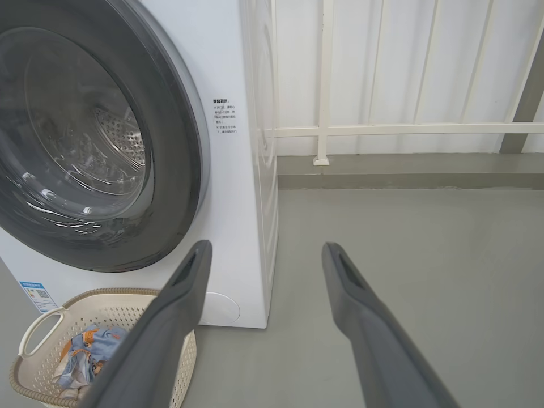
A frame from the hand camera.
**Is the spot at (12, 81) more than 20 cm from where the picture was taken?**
Yes.

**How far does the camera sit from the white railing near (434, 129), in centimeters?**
117.6 cm.

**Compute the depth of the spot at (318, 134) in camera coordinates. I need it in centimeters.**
121.4 cm.

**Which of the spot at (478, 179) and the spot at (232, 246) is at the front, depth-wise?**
The spot at (232, 246).

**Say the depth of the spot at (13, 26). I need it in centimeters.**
33.7 cm.

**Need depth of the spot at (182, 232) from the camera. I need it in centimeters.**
41.8 cm.

